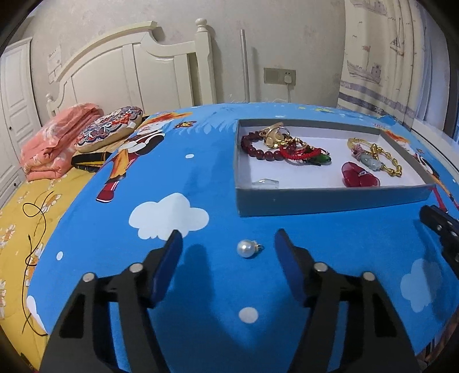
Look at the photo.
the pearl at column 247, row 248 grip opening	0.6 inches.
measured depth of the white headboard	28.4 inches.
